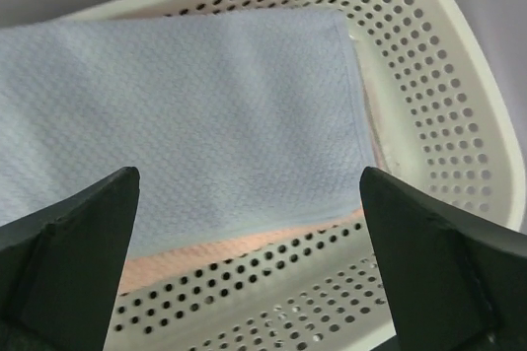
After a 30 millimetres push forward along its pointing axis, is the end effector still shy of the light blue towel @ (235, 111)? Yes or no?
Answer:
yes
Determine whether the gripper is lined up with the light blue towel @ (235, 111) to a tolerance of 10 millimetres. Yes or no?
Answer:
no
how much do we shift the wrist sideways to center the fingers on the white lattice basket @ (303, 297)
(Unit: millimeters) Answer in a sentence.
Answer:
Lining my fingers up with the white lattice basket @ (303, 297) takes a sideways move of 37 millimetres right.
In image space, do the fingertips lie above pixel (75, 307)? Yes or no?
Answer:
Yes.
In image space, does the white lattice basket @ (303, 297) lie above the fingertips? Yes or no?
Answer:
No.
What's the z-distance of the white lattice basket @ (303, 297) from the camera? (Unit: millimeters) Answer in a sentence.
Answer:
The distance from the camera to the white lattice basket @ (303, 297) comes out to 271 millimetres.
